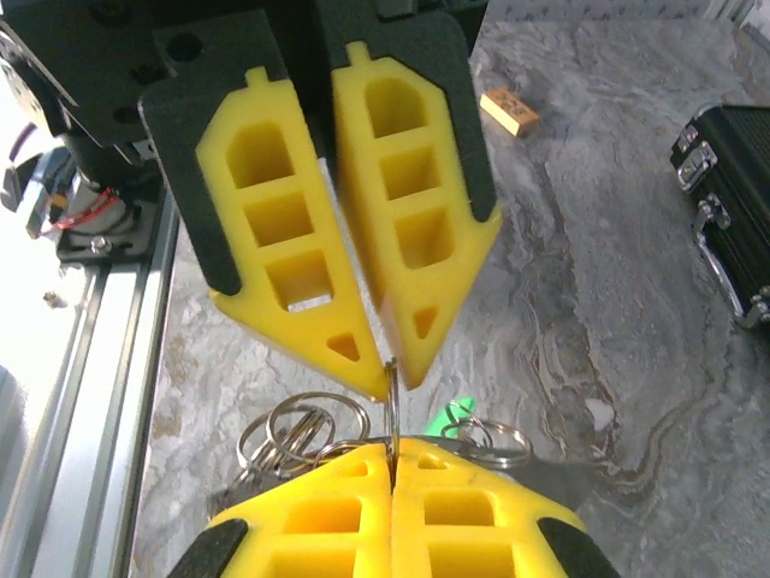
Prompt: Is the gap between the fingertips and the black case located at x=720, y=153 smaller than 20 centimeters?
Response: No

